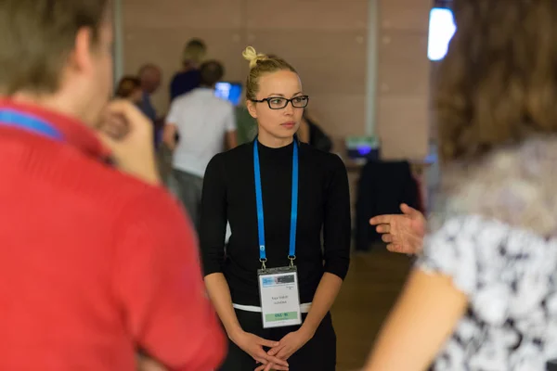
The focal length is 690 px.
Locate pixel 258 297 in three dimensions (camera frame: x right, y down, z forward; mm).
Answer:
(-62, 348, 2139)

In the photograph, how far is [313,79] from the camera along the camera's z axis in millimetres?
7699

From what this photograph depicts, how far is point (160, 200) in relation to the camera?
902mm

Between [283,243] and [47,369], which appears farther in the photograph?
[283,243]

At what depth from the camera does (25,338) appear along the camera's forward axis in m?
0.88

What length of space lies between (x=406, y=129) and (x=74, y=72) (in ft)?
23.3

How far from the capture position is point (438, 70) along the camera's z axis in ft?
3.72

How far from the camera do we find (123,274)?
2.88 feet

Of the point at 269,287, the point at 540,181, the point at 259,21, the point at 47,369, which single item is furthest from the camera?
the point at 259,21

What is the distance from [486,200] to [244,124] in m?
4.30

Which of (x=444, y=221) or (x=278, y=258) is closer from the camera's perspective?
(x=444, y=221)

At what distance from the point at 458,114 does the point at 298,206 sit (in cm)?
110

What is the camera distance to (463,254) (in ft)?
3.44

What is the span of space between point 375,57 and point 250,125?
125 inches

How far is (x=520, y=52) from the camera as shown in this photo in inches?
39.9

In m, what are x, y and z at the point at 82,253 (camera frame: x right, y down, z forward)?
(-0.25, 0.09, 0.88)

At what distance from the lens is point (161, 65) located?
7.73 m

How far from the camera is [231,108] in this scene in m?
5.30

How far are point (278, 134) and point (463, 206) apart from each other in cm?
115

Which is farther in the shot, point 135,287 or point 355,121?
point 355,121

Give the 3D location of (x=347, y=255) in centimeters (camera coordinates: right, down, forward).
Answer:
(22, 23, 223)

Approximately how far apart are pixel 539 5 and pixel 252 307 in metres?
1.38

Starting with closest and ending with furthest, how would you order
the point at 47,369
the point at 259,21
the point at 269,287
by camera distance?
the point at 47,369
the point at 269,287
the point at 259,21
